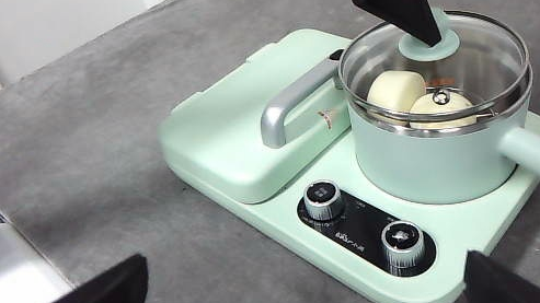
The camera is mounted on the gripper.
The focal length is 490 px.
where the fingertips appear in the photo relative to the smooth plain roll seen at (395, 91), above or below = Below.
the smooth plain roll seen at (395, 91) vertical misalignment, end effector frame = Down 4.1 cm.
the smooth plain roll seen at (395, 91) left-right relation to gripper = Right.
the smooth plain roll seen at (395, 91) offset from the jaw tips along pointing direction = 33.8 cm.
